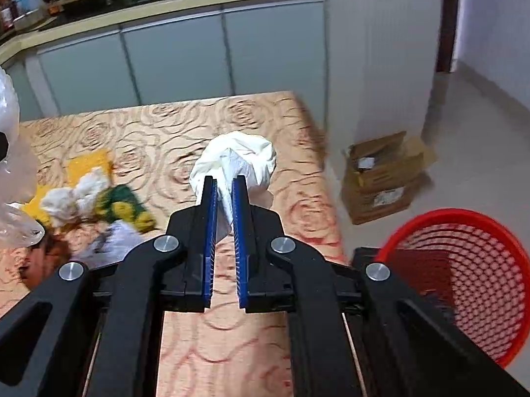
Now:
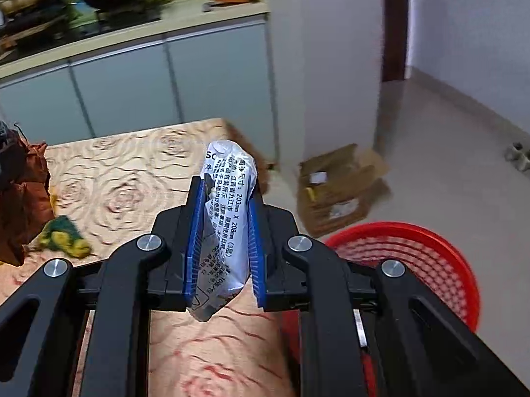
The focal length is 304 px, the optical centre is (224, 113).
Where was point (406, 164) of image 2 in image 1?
[449, 158]
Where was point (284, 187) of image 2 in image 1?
[330, 170]
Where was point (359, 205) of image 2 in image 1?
[403, 195]
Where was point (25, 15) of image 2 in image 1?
out of view
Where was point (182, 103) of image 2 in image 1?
[235, 76]
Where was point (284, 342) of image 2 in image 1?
hidden
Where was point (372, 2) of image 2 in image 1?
out of view
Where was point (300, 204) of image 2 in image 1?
[346, 189]
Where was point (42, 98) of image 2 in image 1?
[90, 63]
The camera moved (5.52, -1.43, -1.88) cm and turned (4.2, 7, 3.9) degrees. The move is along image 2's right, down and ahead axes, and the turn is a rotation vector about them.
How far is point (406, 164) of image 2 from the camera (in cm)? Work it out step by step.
Match in image 1: (449, 158)
Lens distortion: too large to triangulate
Depth by eye ≈ 128.4 cm
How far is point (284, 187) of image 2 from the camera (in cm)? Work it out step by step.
Match in image 1: (330, 170)
Lens distortion: too large to triangulate
Depth by eye ≈ 131.7 cm
